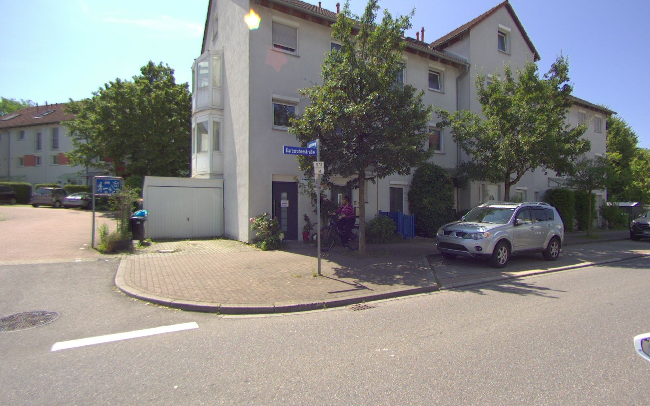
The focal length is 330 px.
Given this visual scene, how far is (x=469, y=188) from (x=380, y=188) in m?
5.19

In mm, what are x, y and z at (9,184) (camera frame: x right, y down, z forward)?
(-28228, -1798, 29608)

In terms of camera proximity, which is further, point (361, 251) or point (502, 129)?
point (502, 129)

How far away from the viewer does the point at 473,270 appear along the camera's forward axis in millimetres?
8039

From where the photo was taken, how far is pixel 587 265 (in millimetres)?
8980

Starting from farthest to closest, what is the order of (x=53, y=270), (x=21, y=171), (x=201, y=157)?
(x=21, y=171), (x=201, y=157), (x=53, y=270)

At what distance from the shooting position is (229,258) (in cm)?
835

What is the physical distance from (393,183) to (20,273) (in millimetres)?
12515

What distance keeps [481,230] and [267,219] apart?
21.3 ft

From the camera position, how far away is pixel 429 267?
8.04 metres

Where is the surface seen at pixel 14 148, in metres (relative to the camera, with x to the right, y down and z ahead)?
(-33.34, -5.83, 35.51)

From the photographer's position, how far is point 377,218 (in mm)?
12993

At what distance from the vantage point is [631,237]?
54.3 feet

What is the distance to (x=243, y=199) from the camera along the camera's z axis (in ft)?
38.3

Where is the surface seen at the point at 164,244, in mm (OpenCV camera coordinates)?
(-5328, 1214, 10857)

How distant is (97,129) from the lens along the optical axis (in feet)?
80.4

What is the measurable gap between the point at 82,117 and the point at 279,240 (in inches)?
1052

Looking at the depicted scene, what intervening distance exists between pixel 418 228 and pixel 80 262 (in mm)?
11872

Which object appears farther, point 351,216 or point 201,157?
point 201,157

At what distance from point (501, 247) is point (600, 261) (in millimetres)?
3679

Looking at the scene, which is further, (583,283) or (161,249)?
(161,249)

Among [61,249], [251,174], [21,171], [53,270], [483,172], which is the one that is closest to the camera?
[53,270]

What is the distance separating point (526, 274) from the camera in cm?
788
